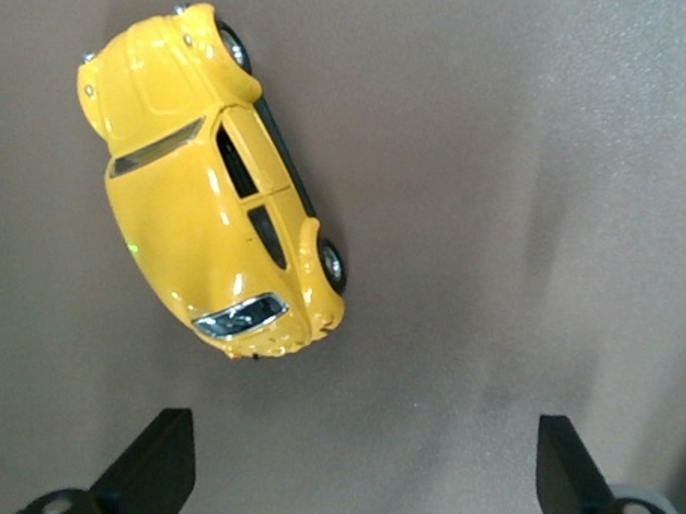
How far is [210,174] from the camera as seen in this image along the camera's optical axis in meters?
0.151

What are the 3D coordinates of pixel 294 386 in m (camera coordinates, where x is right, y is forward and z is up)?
(-0.016, 0.201, -0.043)

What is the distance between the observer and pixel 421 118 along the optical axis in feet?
0.549

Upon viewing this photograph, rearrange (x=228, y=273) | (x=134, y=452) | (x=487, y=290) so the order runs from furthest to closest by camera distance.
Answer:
(x=487, y=290) > (x=228, y=273) > (x=134, y=452)

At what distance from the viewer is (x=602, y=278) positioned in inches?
6.50

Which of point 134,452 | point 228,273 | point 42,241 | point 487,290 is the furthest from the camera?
point 42,241

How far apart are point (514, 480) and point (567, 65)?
0.130m

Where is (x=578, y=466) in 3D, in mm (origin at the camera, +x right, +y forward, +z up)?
(50, 121, -44)

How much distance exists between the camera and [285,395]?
7.96 inches

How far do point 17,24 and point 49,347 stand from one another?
0.360 feet

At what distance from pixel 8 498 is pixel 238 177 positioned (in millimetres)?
173

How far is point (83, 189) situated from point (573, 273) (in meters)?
0.160

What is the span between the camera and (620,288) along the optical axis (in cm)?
16.4

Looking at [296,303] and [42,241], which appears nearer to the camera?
[296,303]

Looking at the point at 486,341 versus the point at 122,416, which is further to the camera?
the point at 122,416

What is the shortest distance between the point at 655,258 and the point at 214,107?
130 mm

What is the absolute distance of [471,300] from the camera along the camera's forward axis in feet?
0.583

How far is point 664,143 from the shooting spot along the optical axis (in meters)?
0.151

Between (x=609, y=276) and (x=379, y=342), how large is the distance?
2.90 inches

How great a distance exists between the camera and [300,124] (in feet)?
0.582

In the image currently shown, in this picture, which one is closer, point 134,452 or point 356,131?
point 134,452

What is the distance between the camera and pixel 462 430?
189 mm

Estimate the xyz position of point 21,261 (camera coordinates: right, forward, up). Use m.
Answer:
(-0.111, 0.214, -0.001)
